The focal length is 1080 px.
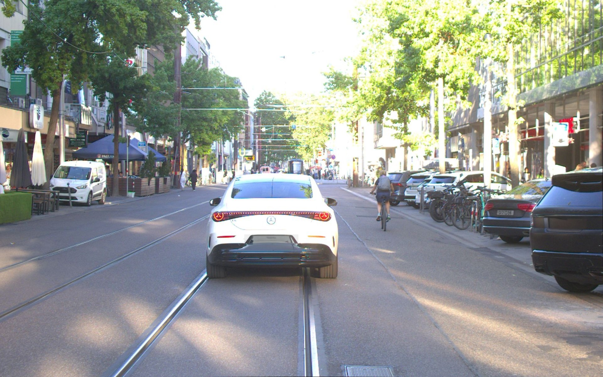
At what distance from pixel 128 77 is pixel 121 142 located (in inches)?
248

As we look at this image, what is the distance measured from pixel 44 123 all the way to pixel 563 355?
3856 cm

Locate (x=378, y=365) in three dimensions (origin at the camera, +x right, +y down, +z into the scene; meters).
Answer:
(0.63, 1.43, 8.56)

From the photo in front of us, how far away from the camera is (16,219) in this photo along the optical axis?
3104 cm

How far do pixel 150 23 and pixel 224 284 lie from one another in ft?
81.6

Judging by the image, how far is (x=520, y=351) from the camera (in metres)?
9.45

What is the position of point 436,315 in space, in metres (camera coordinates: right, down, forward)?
(1.48, 1.41, 11.62)

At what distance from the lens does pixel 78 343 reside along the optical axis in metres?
9.50

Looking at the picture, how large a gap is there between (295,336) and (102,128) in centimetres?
5388

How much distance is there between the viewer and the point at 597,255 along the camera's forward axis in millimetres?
13133

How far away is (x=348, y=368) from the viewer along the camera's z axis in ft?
27.8

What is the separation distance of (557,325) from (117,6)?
113 feet

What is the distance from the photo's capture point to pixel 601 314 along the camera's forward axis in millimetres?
12475

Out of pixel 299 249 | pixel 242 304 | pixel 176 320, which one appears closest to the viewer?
pixel 176 320

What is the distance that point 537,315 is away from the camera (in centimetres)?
1213

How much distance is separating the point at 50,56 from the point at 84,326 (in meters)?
31.8

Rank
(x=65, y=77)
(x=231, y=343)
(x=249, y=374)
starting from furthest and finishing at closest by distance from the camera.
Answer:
(x=65, y=77) → (x=231, y=343) → (x=249, y=374)

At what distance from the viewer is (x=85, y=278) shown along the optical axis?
50.1 ft

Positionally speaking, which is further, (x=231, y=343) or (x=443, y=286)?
(x=443, y=286)

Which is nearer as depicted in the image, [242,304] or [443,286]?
[242,304]

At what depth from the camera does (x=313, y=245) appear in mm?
13833

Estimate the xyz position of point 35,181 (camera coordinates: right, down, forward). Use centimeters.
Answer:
(-882, -12, 3598)

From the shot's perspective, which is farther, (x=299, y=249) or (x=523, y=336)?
(x=299, y=249)
